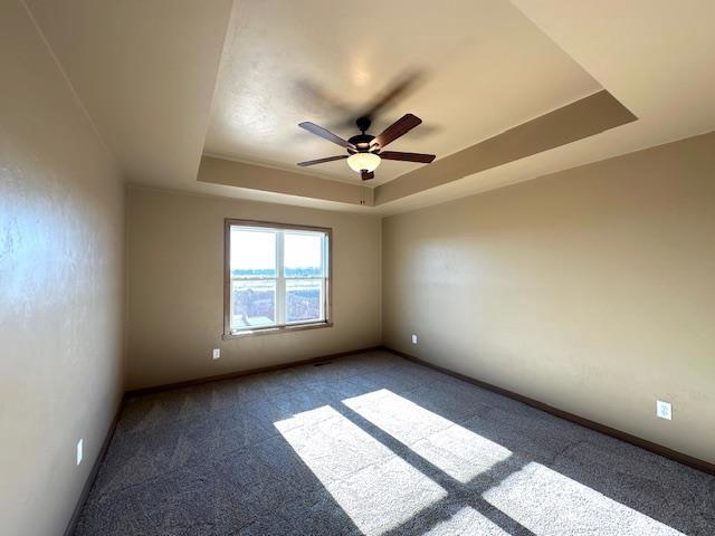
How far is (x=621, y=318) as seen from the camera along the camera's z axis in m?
2.64

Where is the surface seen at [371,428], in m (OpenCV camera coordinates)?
(0.12, 1.43, 2.76)

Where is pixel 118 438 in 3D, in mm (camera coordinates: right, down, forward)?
(-1981, 1415, 2568)

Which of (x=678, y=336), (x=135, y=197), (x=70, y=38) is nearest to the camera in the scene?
(x=70, y=38)

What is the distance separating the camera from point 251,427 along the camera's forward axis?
9.07 feet

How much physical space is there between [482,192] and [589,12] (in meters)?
2.62

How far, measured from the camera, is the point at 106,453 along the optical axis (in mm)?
2350

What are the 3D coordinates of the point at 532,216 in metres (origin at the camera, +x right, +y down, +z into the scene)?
(1.85, -0.55, 3.27)

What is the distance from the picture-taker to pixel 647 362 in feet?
8.17

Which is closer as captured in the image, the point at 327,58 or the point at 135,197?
the point at 327,58

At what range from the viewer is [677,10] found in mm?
1191

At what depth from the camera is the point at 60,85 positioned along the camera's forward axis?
5.07ft

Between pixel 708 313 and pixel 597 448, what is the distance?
1.29 meters

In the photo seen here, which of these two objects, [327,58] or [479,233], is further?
[479,233]

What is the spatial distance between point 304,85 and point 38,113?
4.58 ft

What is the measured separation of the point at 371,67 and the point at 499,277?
2.66 meters

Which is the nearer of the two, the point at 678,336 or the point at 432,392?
the point at 678,336

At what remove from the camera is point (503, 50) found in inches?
69.9

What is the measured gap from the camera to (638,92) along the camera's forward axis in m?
1.72

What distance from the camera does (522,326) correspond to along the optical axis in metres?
3.37

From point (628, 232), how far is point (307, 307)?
3.84m

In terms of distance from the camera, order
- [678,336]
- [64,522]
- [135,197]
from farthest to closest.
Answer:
[135,197] → [678,336] → [64,522]

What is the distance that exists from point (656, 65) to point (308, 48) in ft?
5.79
